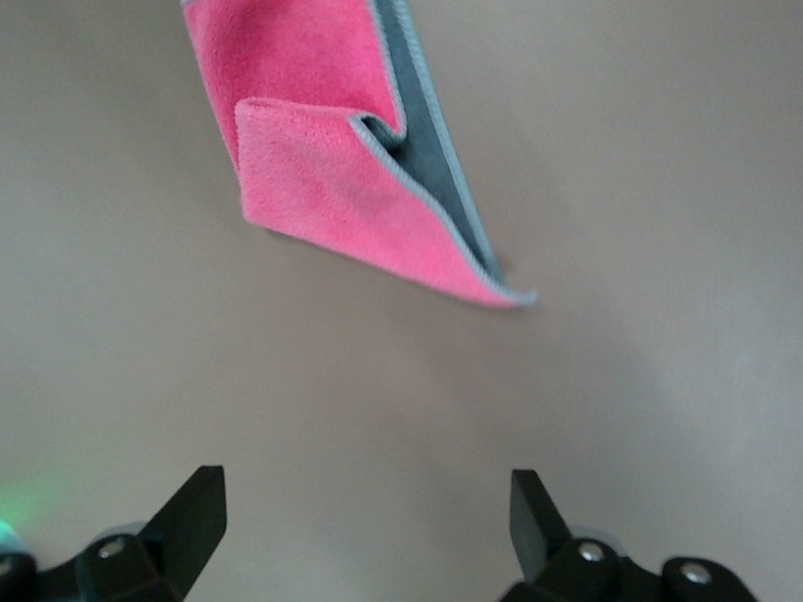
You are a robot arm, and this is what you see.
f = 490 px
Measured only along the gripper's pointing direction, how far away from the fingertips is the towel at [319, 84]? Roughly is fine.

0.13m

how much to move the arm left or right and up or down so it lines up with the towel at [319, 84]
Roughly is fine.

Left by 0.04m / up by 0.17m

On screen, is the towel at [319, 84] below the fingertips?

No

